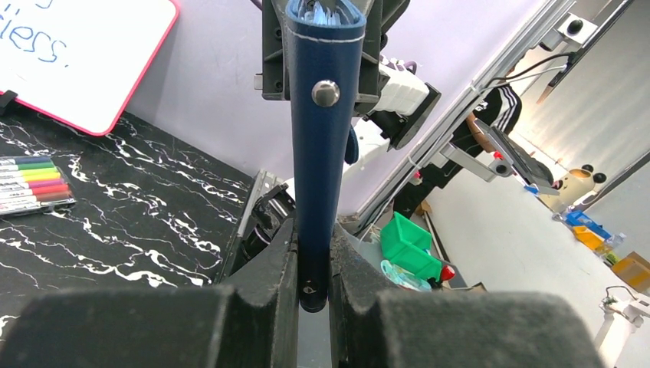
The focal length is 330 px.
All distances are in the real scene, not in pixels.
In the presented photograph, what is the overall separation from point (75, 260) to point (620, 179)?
10.499 feet

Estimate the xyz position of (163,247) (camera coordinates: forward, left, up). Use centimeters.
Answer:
(51.6, 24.3, -9.4)

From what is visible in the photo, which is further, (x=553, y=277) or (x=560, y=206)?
(x=560, y=206)

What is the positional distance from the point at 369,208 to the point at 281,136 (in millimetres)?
295

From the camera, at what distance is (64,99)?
1.823 feet

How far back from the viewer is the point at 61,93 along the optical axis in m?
0.555

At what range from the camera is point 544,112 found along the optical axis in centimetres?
312.1

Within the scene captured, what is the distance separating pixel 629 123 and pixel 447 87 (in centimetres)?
273.2

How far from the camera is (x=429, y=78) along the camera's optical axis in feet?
2.408

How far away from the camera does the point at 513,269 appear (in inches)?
94.17

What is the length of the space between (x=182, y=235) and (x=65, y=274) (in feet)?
0.572

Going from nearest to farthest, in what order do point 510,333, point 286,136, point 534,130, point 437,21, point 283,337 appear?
point 510,333 < point 283,337 < point 437,21 < point 286,136 < point 534,130

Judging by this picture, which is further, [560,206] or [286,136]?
[560,206]

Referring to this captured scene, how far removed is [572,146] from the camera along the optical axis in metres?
2.802

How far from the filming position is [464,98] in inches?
28.55

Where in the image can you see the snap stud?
[326, 93]

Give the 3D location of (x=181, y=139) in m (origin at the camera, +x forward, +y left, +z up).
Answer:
(0.794, 0.331, 0.116)

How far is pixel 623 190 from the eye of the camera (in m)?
2.360
